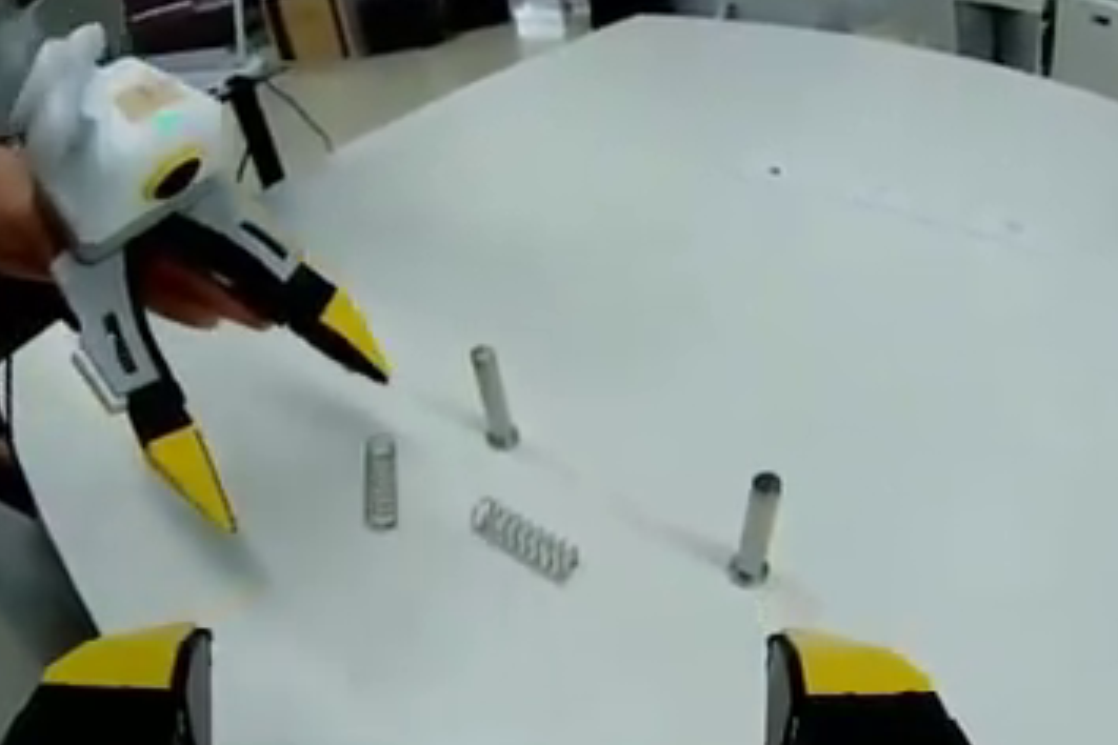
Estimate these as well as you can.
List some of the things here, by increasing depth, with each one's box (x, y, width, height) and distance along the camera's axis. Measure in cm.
1. metal bolt: [730, 470, 53, 117]; 23.9 cm
2. metal spring: [471, 496, 110, 88]; 27.9 cm
3. metal spring: [363, 432, 35, 98]; 32.4 cm
4. metal bolt: [471, 347, 50, 104]; 33.1 cm

